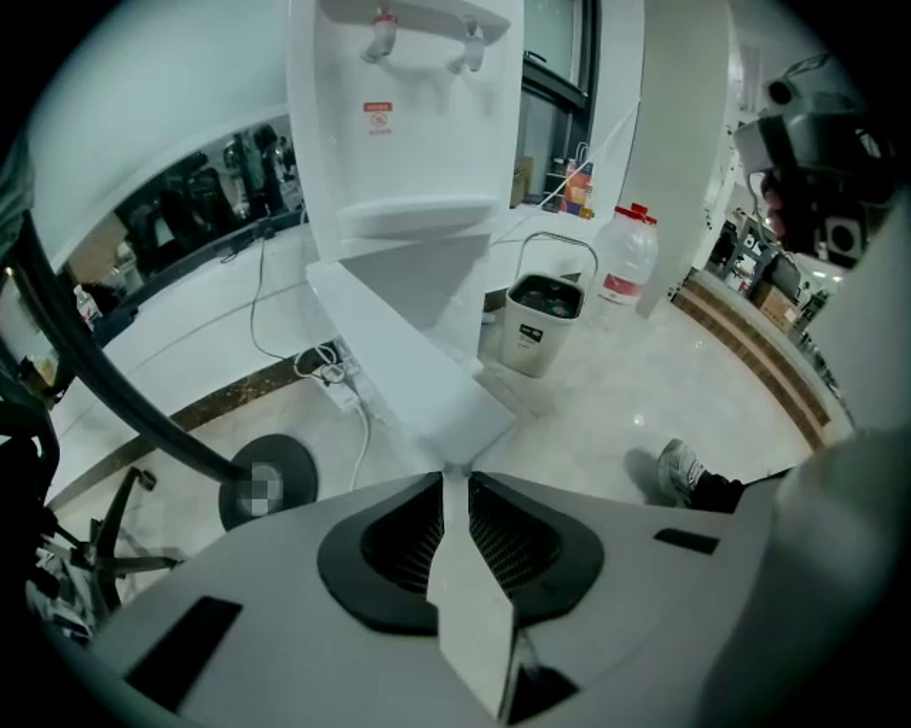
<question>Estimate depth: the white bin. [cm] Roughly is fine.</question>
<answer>approx. 52 cm</answer>
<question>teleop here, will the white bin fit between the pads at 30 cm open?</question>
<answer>yes</answer>
